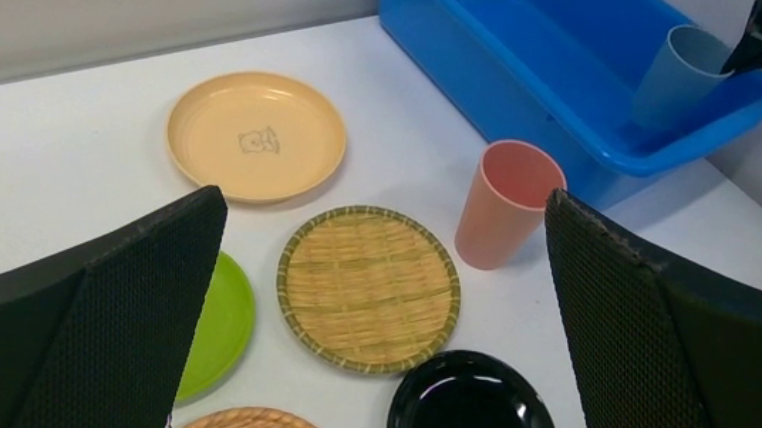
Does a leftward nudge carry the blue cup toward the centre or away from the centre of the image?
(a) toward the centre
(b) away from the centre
a
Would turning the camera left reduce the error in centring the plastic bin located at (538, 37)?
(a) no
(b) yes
a
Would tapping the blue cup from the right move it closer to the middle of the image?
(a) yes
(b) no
a
